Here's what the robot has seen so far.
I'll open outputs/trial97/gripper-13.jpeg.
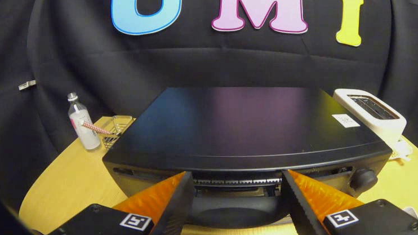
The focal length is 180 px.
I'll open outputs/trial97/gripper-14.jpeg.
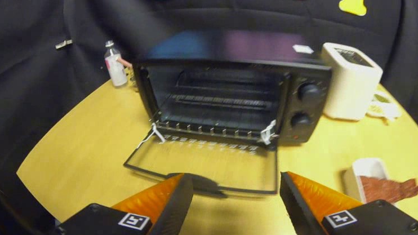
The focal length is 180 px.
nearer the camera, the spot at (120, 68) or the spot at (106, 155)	The spot at (106, 155).
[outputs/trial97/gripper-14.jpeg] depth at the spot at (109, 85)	66.6 centimetres.
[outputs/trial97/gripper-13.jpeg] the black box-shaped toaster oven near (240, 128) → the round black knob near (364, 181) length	16.7 centimetres.
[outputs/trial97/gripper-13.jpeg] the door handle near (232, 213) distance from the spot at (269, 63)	61.7 centimetres.
